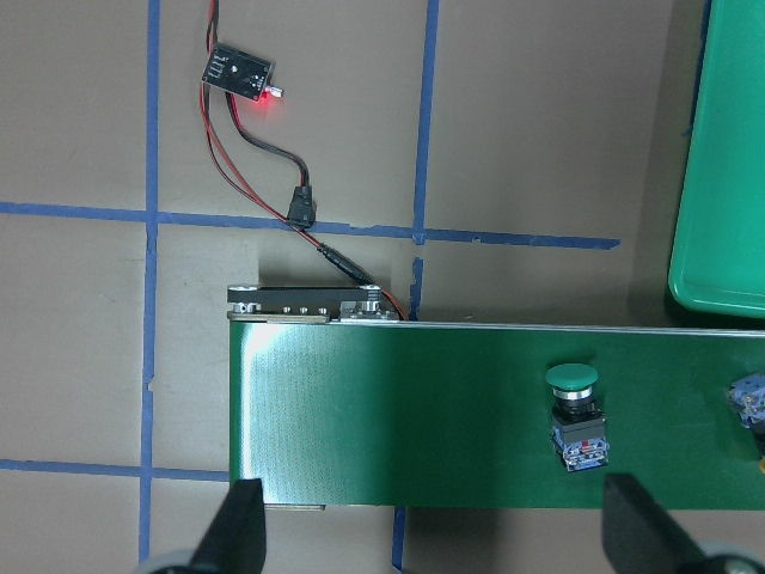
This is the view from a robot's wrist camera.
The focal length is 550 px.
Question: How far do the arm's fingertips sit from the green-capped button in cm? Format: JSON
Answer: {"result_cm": 30.2}

